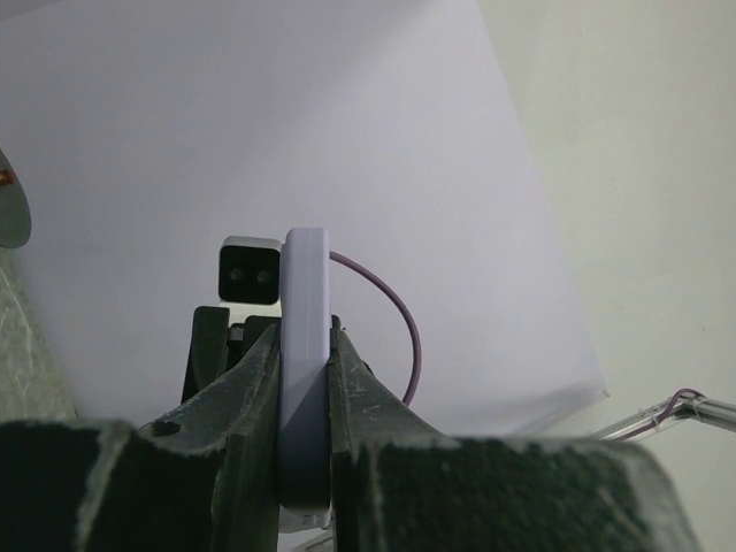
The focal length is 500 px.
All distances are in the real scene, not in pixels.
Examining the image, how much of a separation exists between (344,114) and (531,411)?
2.080 feet

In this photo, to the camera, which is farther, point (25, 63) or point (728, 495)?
point (728, 495)

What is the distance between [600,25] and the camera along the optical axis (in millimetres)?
988

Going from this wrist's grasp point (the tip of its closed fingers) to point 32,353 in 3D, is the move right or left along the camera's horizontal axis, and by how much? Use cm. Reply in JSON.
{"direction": "left", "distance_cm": 44.8}

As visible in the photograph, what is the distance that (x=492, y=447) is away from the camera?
0.035 metres

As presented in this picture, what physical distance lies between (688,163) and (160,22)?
3.381 ft

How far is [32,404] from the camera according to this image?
1.990ft

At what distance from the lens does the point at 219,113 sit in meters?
0.806

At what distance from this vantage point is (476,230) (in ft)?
2.973

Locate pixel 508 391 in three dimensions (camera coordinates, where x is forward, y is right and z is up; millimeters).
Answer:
(926, 255, -211)

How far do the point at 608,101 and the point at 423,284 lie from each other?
524 millimetres

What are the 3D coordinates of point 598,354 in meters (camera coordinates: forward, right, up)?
(1.006, 0.450, -0.155)

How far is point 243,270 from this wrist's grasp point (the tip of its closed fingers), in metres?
0.194

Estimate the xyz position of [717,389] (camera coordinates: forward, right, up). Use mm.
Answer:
(1072, 719, -235)

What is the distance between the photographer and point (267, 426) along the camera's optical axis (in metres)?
0.090

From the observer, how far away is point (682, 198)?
1038mm

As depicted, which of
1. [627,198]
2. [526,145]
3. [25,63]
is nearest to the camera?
[25,63]

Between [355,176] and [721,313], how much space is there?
2.671 feet

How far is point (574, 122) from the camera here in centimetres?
98.1

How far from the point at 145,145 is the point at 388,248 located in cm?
43.8

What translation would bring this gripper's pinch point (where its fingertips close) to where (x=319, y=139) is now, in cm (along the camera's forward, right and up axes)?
(69.1, -6.7, 24.9)

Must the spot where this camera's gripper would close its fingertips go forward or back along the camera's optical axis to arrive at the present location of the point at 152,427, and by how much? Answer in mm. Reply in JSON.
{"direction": "back", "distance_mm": 76}

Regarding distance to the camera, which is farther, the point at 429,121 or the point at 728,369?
the point at 728,369

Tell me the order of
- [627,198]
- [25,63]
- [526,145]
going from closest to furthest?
1. [25,63]
2. [526,145]
3. [627,198]

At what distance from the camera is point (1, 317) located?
612 mm

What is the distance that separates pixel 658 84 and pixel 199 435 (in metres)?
1.190

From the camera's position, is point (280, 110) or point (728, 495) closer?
point (280, 110)
